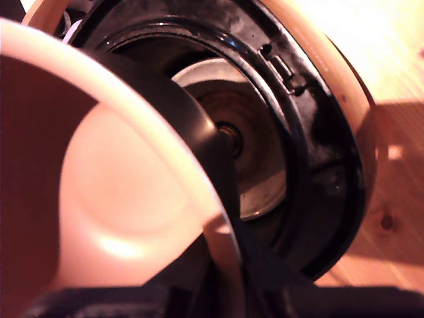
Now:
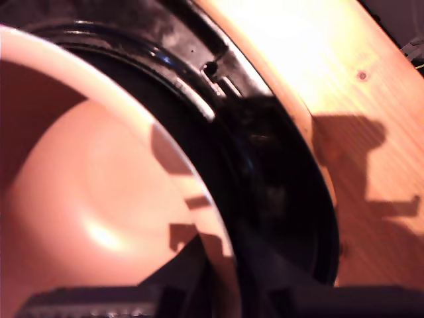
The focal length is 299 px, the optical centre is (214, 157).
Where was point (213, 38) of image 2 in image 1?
[270, 25]
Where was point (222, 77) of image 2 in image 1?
[275, 55]
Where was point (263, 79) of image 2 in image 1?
[308, 57]
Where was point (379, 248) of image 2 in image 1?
out of view
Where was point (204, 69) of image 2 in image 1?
[260, 50]
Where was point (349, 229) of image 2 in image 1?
[401, 205]
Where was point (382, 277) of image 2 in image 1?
out of view
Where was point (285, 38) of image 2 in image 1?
[346, 18]
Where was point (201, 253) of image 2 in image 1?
on the gripper
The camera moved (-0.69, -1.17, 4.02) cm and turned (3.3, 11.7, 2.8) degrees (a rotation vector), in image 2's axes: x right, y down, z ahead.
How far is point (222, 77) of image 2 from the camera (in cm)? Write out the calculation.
Match in image 1: (275, 55)
Lens distortion: small
Corrected for the turn = (275, 55) rotated by (-3.3, -11.7, -2.8) degrees = (208, 74)
Disparity in x = 208 - 222 = -14 px
Pixels from centre = 208 - 214 = -6 px
Depth = (focal length * move right - pixels from centre * move ahead) / disparity = (299 * (-0.69) - (-6) * 4.02) / (-14) = (-206.31 - (-24.12)) / (-14) = -182.19 / (-14) = 13.0 cm
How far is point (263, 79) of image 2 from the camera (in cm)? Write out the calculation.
Match in image 1: (308, 57)
Lens distortion: small
Corrected for the turn = (308, 57) rotated by (-3.3, -11.7, -2.8) degrees = (239, 77)
Disparity in x = 239 - 263 = -24 px
Pixels from centre = 239 - 214 = 25 px
Depth = (focal length * move right - pixels from centre * move ahead) / disparity = (299 * (-0.69) - 25 * 4.02) / (-24) = (-206.31 - 100.5) / (-24) = -306.81 / (-24) = 12.8 cm
